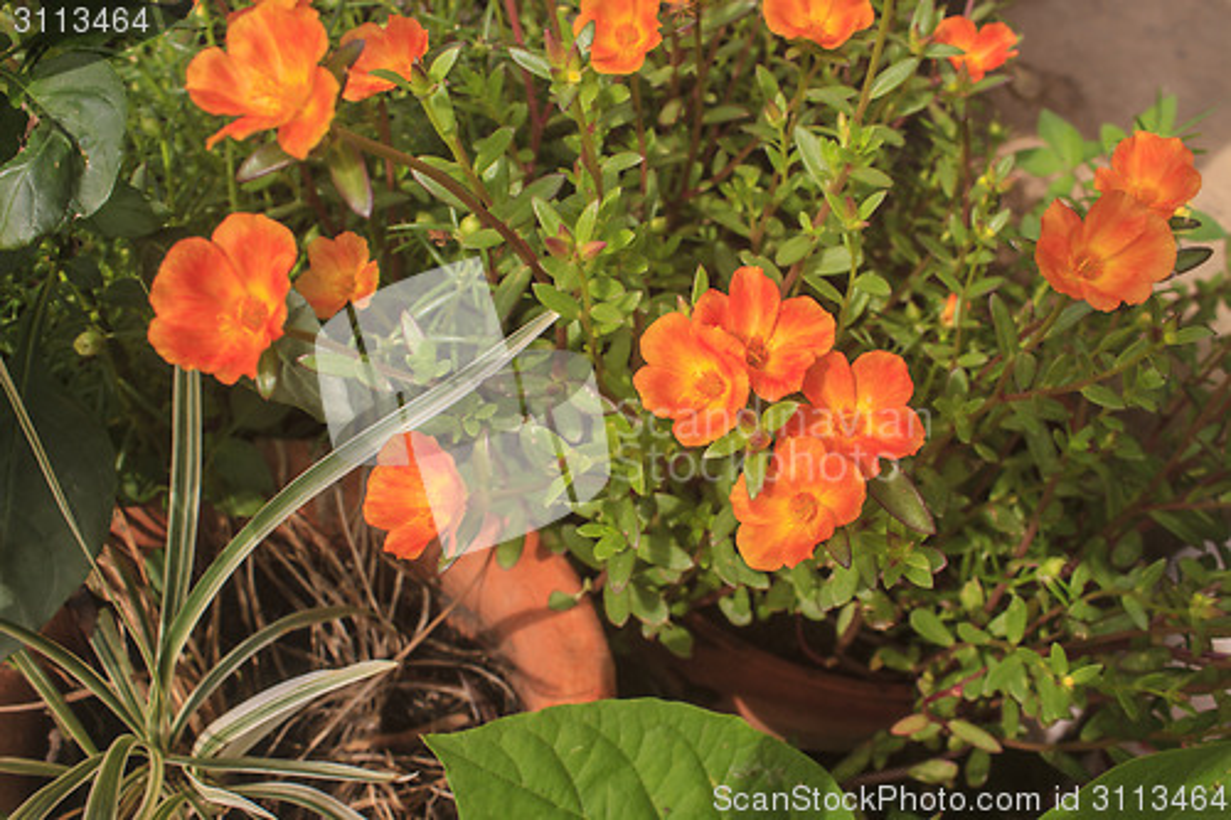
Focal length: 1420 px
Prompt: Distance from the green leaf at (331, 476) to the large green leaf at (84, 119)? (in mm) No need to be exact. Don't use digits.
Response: one hundred eleven millimetres

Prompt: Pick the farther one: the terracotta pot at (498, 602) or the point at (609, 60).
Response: the terracotta pot at (498, 602)

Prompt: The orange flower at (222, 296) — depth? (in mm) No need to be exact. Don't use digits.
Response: three hundred thirty-one millimetres

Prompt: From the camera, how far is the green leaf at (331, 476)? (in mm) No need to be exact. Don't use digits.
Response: three hundred seventy-three millimetres

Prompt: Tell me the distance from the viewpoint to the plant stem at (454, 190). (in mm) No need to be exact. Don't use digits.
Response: three hundred thirty-one millimetres

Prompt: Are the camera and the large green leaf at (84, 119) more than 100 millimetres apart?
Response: yes

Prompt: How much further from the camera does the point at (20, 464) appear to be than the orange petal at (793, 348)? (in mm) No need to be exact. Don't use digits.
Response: seventy-two millimetres

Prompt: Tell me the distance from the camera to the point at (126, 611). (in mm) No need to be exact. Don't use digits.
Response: four hundred six millimetres

